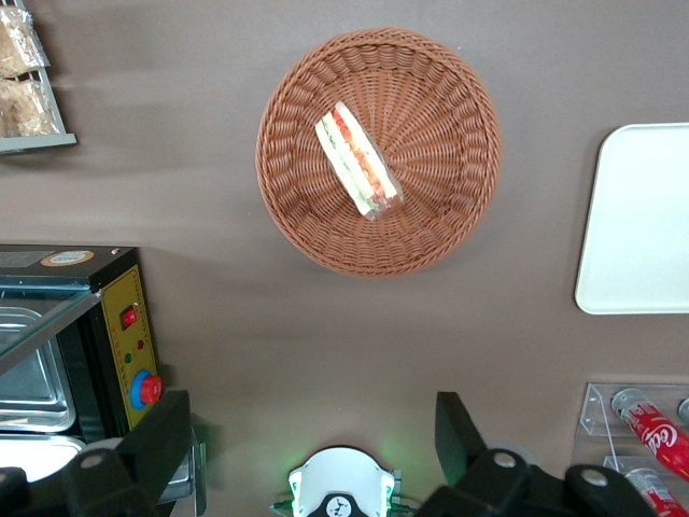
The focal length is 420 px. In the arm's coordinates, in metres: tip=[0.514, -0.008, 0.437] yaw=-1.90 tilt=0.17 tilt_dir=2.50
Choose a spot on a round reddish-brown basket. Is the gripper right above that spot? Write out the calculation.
Round reddish-brown basket: at (420, 101)
Where the gripper would land: (352, 201)
Gap right in the image ≈ 0.085 m
Gap up in the image ≈ 0.124 m
Image right, in the arm's axes = (cos(yaw), sin(yaw)) = (cos(-1.90), sin(-1.90)) = (-0.323, -0.946)
Image up, in the arm's axes = (-sin(yaw), cos(yaw)) = (0.946, -0.323)
Move = gap right × image right + gap up × image up = 0.085 × (-0.323, -0.946) + 0.124 × (0.946, -0.323) = (0.090, -0.120) m
Goal = tip + move = (0.514, -0.008) + (0.090, -0.120) = (0.604, -0.128) m
Distance to move = √(0.090² + (-0.120)²) = 0.150 m
Lined up (within 0.02 m)? 0.150 ≥ 0.02, so no
